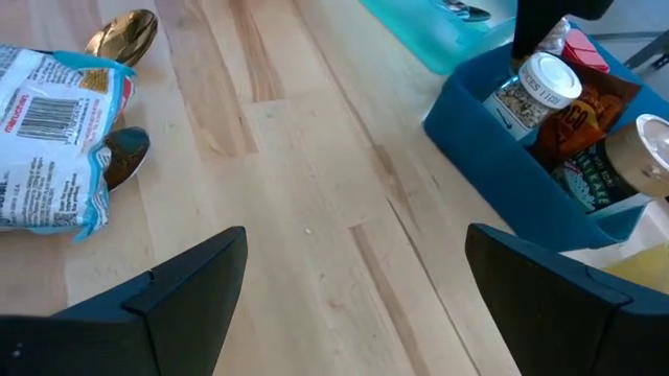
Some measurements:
To reach the packet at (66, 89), the blue bin at (530, 202) would have to move horizontally in the image, toward the left.
Looking at the yellow patterned label, you'd find the gripper off to the right in this shot.
In this shot, the vertical image direction of the yellow patterned label with respect to the blue bin at (530, 202) is up.
The answer for where the blue bin at (530, 202) is vertically in the image relative to the packet is down.
Pushing the packet to the blue bin at (530, 202) moves it, in depth from the camera, farther
